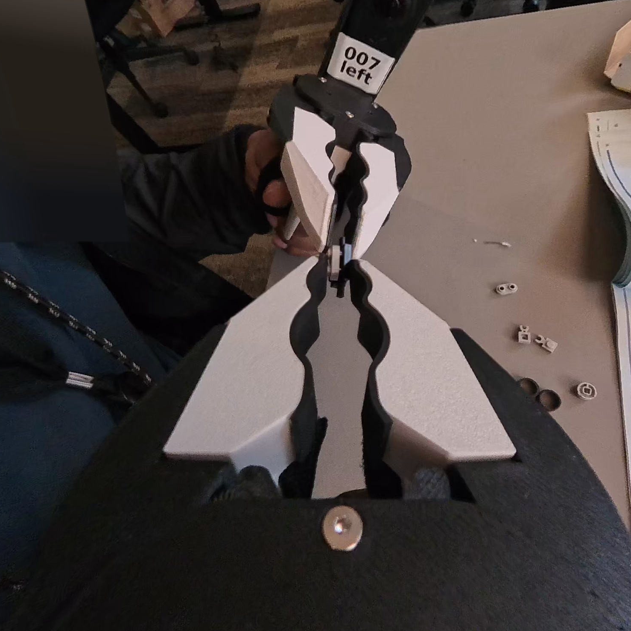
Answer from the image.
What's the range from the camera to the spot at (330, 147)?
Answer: 18.6 centimetres
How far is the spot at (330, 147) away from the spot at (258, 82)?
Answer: 185.4 centimetres
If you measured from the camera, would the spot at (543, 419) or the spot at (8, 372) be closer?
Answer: the spot at (543, 419)
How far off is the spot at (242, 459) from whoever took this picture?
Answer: 6.7 centimetres
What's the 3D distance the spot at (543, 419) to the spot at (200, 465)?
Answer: 6.9 centimetres
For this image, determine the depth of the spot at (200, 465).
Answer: 6.6 centimetres
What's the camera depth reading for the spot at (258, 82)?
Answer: 166.6 centimetres
